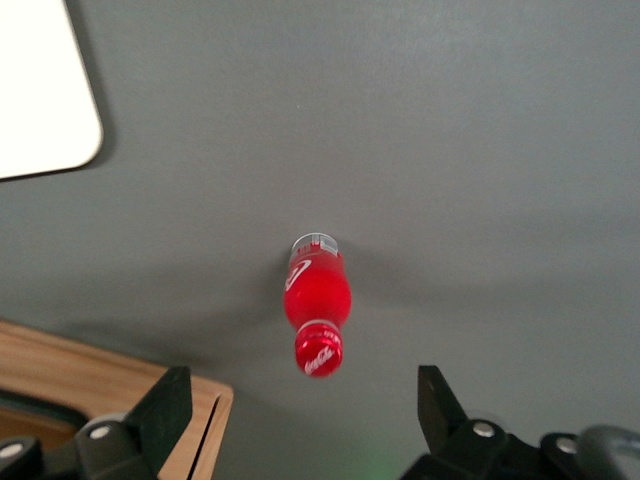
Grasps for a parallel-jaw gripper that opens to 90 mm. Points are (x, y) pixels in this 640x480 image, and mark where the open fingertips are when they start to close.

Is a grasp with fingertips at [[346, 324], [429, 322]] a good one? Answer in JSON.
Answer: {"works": false, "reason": "finger_hits_object"}

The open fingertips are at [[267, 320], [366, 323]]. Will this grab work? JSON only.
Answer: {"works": true}

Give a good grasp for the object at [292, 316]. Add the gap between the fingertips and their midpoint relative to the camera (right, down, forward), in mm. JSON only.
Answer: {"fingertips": [[277, 322], [354, 315]], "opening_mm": 50, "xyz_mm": [-6, 51, 251]}

